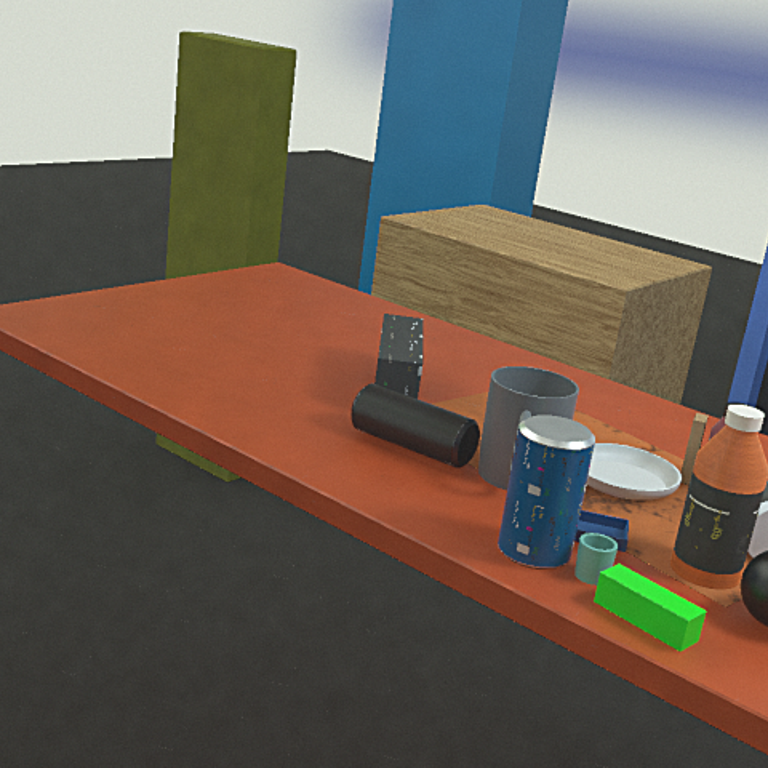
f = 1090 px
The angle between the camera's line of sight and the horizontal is 20 deg.
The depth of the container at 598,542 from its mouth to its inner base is 1.0 in.
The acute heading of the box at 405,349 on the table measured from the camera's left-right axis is 88 deg.
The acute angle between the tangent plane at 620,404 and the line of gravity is 90 deg.
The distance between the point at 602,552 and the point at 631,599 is 2.2 in.
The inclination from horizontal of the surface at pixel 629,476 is 0 deg.
